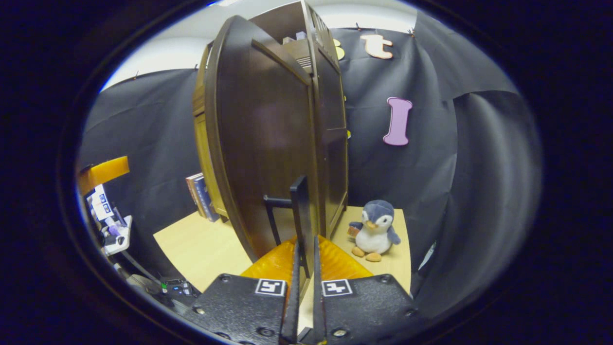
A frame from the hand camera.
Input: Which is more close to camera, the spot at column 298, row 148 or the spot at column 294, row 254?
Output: the spot at column 294, row 254
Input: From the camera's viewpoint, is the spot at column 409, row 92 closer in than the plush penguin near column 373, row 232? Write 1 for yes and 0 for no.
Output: 0
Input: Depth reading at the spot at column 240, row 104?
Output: 0.119 m
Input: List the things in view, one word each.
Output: Cabinet, penguin, table, books, gripper, curtain, letters
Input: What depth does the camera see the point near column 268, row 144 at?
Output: 0.170 m
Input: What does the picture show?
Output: A gripper in front of a dark wooden cabinet on a light table, with a plush penguin to the right and black curtains behind.
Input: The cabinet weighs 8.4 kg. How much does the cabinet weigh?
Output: 8.4 kg
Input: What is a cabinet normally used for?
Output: It is used for storing things.
